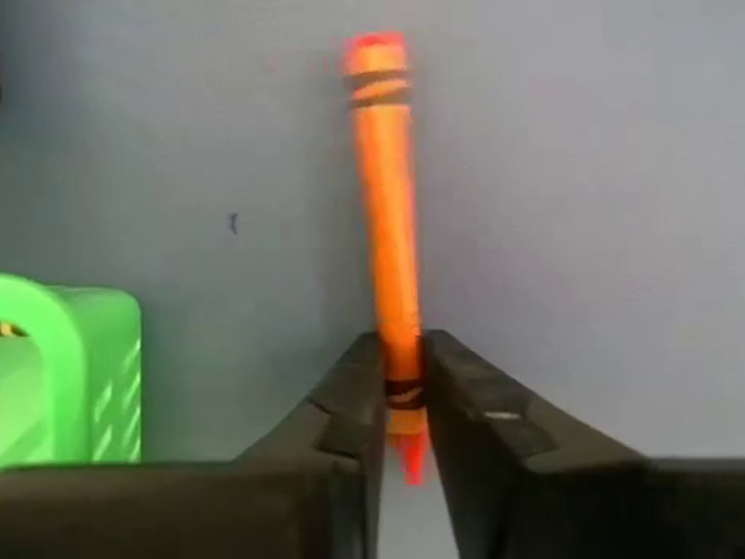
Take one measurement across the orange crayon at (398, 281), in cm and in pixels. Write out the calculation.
Real size ≈ 9.4 cm
Edges: (373, 34), (420, 482)
Apparent size = √((420 - 373)² + (482 - 34)²) = 450 px
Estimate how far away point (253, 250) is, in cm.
10.6
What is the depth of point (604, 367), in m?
0.111
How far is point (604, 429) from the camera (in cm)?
11.3
